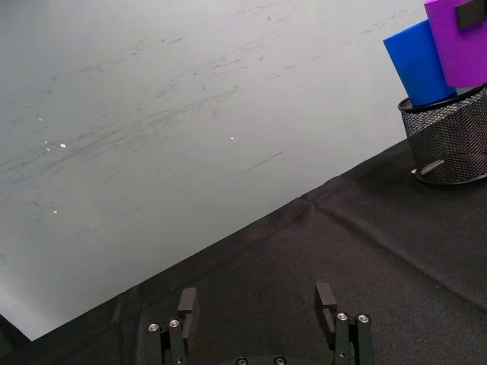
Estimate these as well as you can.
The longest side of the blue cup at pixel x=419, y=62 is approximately 8.2 cm.
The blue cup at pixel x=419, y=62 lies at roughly 29.7 cm from the camera.
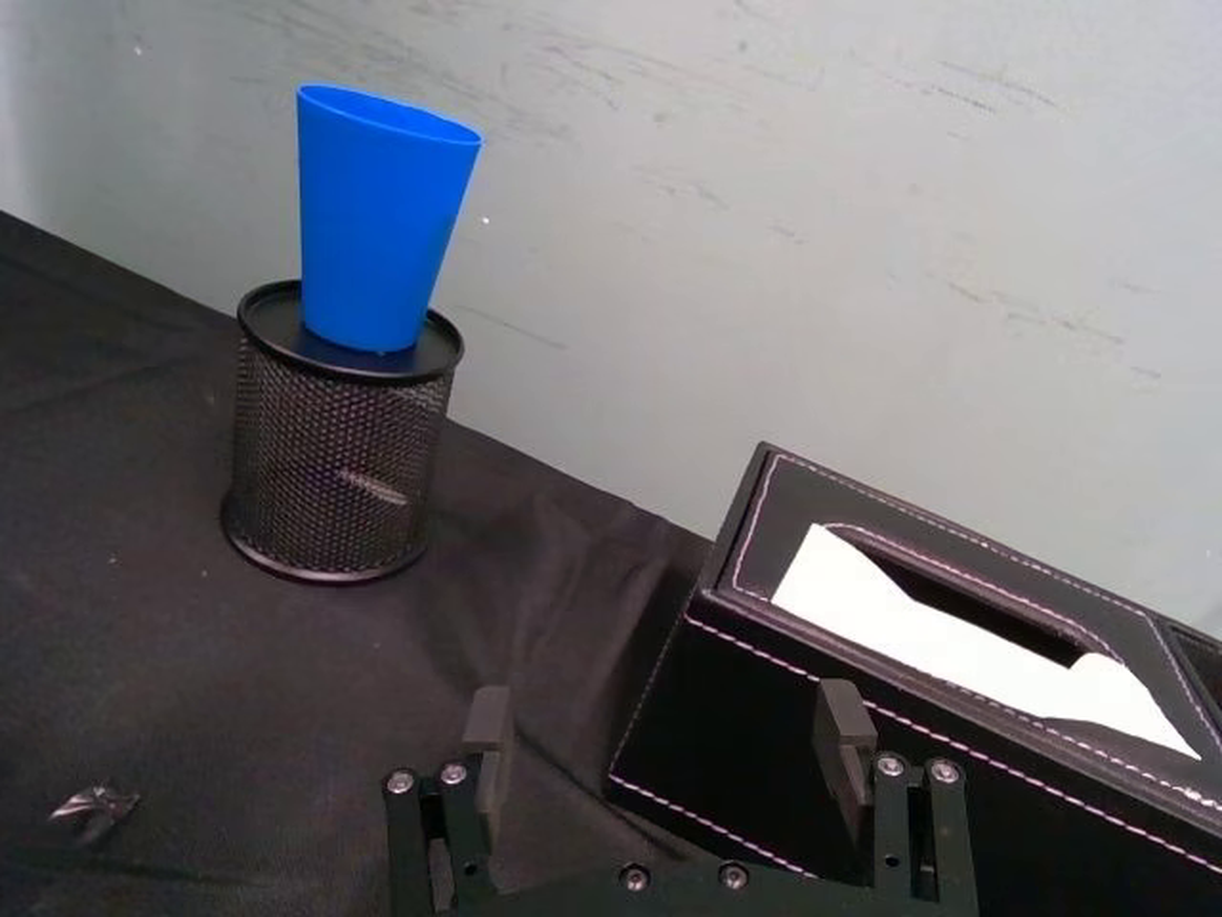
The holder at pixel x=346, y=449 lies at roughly 27.1 cm from the camera.
